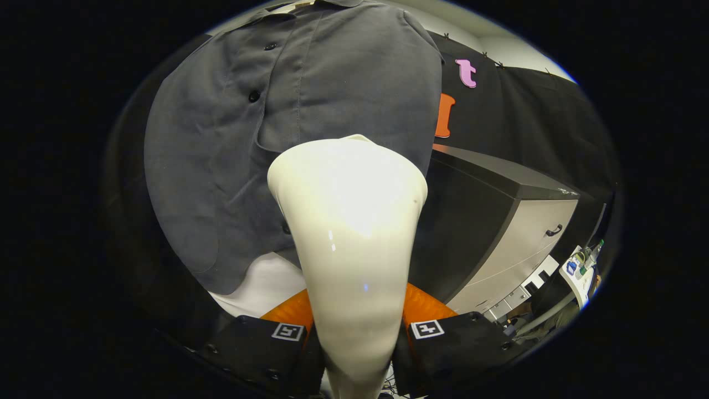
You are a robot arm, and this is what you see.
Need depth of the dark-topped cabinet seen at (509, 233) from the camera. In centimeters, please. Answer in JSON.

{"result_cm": 13.9}

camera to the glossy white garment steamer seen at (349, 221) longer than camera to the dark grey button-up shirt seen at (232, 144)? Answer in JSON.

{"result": false}

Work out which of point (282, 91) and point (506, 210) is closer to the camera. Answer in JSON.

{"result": "point (506, 210)"}

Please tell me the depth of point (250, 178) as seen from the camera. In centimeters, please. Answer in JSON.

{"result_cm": 18.8}

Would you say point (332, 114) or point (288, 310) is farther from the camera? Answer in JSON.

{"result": "point (332, 114)"}

